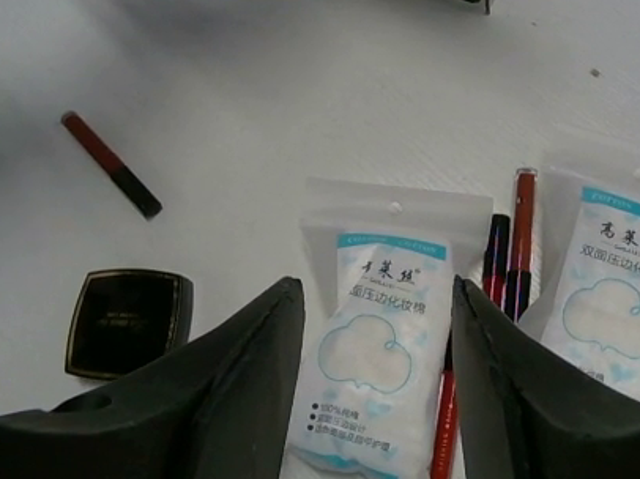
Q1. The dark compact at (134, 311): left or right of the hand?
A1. left

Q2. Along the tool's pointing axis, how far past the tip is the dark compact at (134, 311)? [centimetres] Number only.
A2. 10.7

